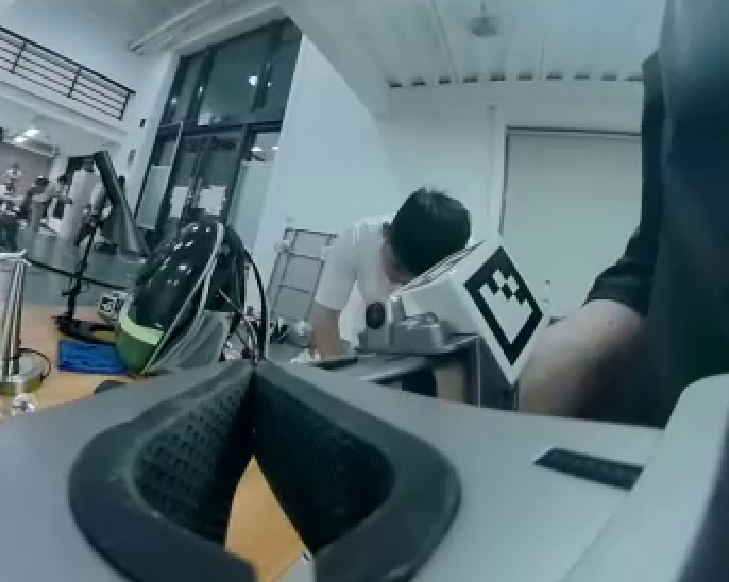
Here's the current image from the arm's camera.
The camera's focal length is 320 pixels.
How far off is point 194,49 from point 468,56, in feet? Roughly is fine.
Best guess: 15 feet.
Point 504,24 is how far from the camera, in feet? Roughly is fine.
About 6 feet.
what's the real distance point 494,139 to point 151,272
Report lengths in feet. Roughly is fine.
Approximately 9 feet.
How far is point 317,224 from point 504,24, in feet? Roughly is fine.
Just about 8 feet.
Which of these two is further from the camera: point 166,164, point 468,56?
Point 166,164 is the more distant one.
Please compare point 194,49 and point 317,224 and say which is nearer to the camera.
Point 317,224, it seems.
